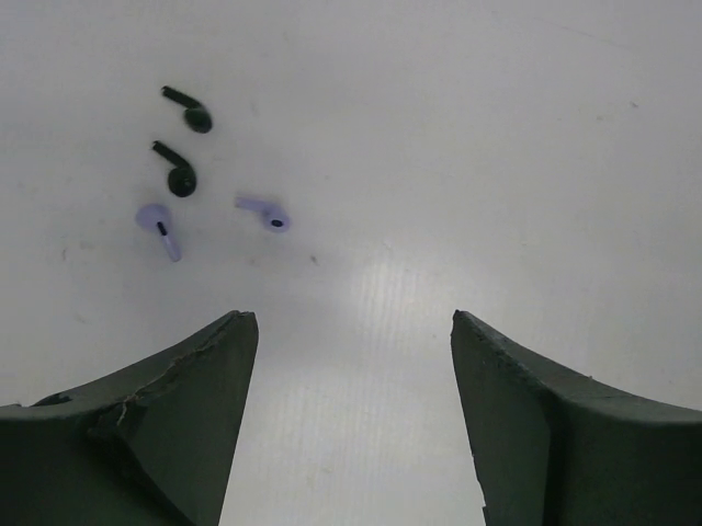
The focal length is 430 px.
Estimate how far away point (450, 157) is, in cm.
26.2
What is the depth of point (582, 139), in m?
0.28
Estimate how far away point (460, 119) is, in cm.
26.2
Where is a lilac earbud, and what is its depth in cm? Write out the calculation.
Position in the image: (276, 221)
Endpoints: (247, 198), (289, 228)
Size in the image = sqrt((289 - 247)**2 + (228 - 198)**2) = 52 px
True size ~ 2.9 cm
Distance = focal length * true size / size in the image = 430 * 2.9 / 52 = 24.0 cm
